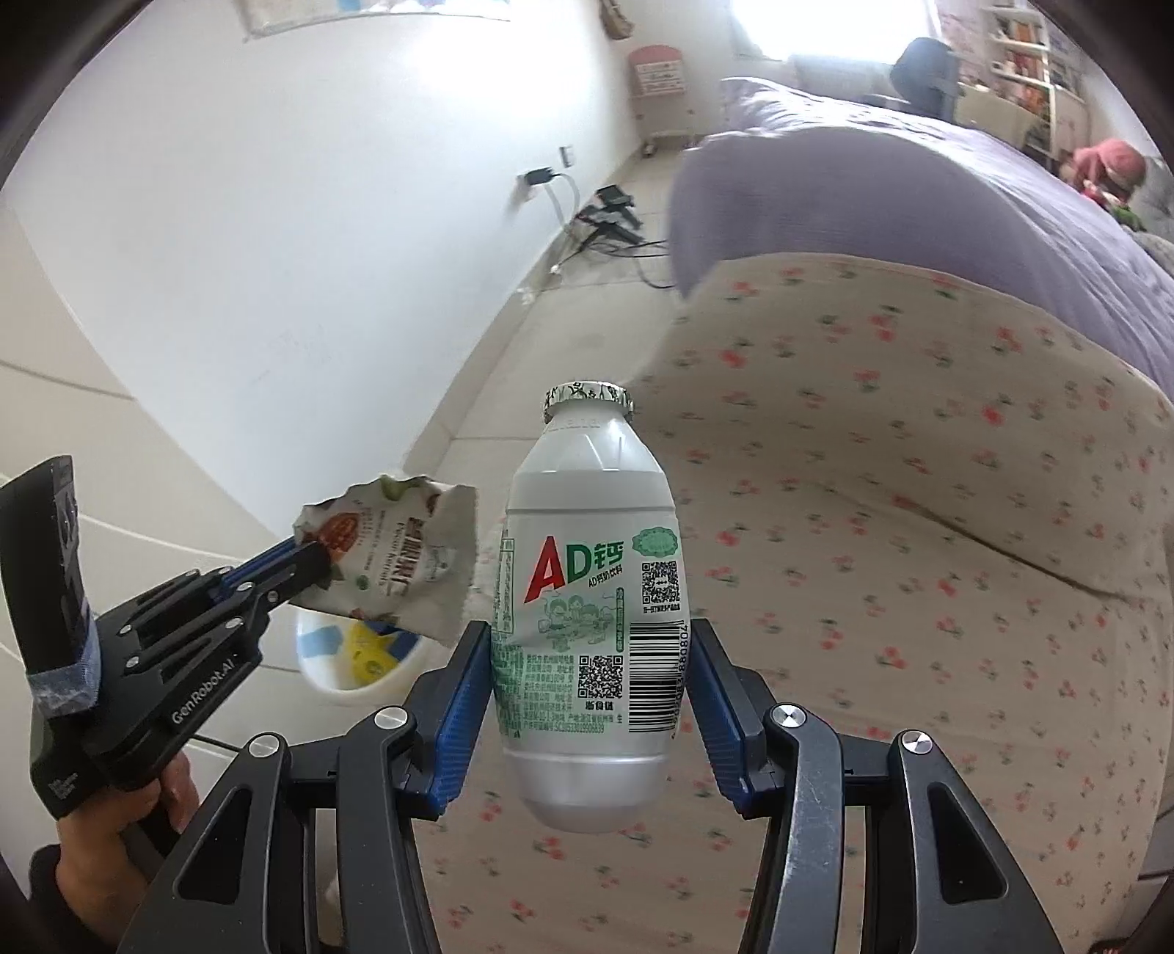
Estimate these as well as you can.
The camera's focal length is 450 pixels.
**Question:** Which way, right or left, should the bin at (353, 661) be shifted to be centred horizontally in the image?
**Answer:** right

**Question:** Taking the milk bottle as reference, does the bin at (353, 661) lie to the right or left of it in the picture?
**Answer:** left

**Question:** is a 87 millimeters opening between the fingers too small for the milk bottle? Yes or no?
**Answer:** no

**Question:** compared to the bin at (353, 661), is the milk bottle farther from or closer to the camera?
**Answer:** closer

